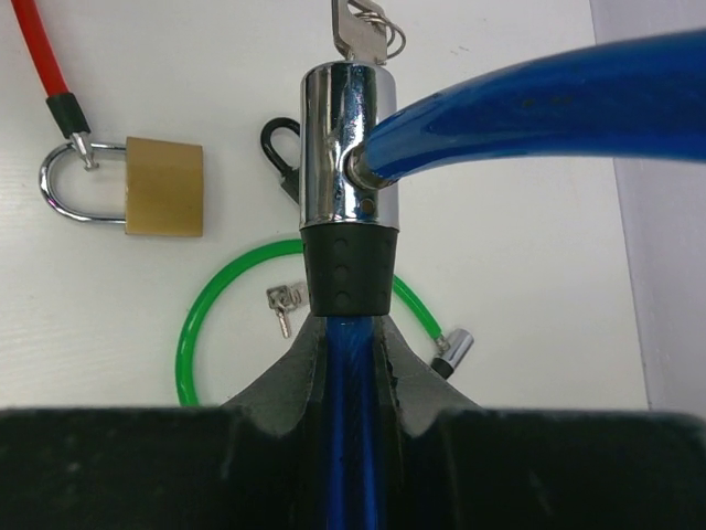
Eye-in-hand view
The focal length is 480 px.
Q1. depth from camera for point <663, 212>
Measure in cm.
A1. 60.1 cm

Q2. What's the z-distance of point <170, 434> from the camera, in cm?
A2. 3.4 cm

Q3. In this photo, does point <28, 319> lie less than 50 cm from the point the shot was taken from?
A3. Yes

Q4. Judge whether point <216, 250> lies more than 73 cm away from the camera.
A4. No

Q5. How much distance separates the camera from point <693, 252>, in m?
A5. 0.577 m

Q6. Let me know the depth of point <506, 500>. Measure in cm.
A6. 3.1 cm

